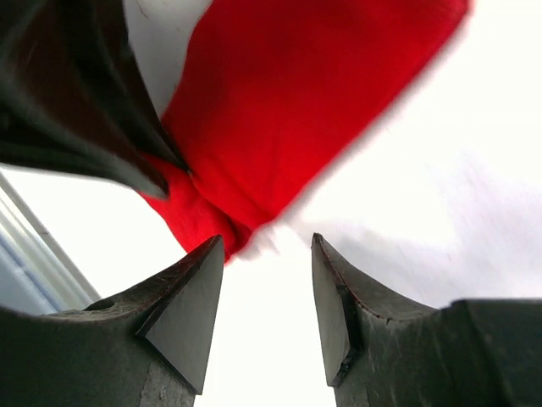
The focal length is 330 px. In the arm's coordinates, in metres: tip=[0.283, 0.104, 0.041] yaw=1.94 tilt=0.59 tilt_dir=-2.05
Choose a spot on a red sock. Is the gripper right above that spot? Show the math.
Red sock: at (286, 78)
Spot straight below the gripper: (291, 213)
Error right in the image ≈ -0.002 m
Error up in the image ≈ 0.067 m
Image right, in the arm's axes = (cos(yaw), sin(yaw)) = (cos(1.94), sin(1.94)) = (-0.361, 0.933)
Image up, in the arm's axes = (-sin(yaw), cos(yaw)) = (-0.933, -0.361)
Move = error right * image right + error up * image up = -0.002 * (-0.361, 0.933) + 0.067 * (-0.933, -0.361) = (-0.062, -0.026) m
Target = tip + move = (0.283, 0.104) + (-0.062, -0.026) = (0.221, 0.078) m
Length of the move = sqrt((-0.062)^2 + (-0.026)^2) = 0.067 m
Lined up (within 0.02 m)? 0.067 >= 0.02, so no
